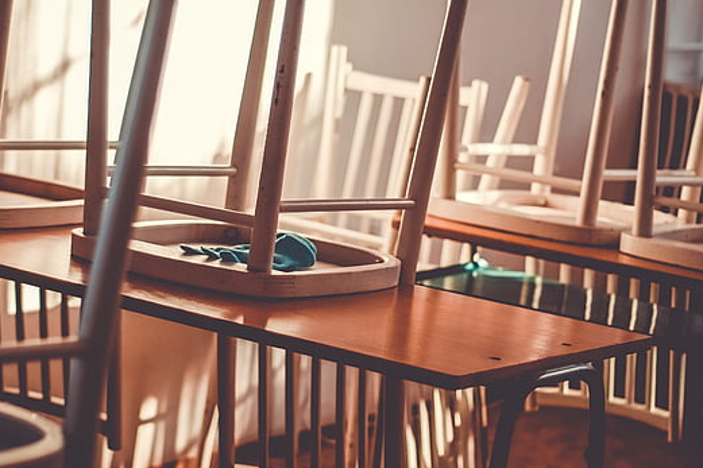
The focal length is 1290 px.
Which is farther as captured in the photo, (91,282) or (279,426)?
(279,426)

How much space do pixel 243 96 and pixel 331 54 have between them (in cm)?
108

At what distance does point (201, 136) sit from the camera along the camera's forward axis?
9.79ft

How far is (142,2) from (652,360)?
170cm

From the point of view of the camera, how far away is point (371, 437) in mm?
3427

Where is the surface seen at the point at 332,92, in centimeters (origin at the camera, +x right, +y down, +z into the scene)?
(-5, -34, 313)

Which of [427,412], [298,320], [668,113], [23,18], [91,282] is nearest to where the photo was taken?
[91,282]

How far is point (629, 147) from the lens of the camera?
15.2ft

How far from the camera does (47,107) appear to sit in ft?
8.54

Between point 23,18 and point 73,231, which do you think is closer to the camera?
point 73,231

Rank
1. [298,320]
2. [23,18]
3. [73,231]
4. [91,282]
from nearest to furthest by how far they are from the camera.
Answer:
[91,282] < [298,320] < [73,231] < [23,18]

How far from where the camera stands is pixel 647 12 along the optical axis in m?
4.48

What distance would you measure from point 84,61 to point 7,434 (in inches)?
63.9

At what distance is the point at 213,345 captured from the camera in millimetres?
3127

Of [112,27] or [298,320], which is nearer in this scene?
[298,320]

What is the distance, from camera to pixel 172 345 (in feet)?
9.84

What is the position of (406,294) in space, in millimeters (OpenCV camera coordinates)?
(80, 88, 1886)

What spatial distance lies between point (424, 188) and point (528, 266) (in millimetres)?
1909

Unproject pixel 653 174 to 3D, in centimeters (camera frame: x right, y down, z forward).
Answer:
(57, -11, 247)

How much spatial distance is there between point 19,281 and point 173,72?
1.26 metres

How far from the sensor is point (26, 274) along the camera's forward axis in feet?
5.53

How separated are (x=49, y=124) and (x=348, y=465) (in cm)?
103

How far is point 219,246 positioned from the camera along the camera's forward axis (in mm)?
2020
